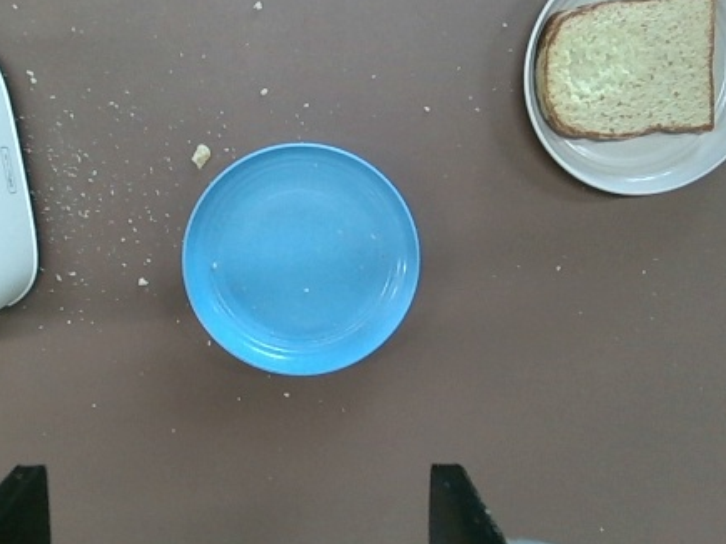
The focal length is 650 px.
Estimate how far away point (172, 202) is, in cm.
55.6
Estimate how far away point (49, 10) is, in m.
0.53
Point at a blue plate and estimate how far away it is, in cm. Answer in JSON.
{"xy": [302, 259], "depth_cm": 55.8}
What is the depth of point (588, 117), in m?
0.52
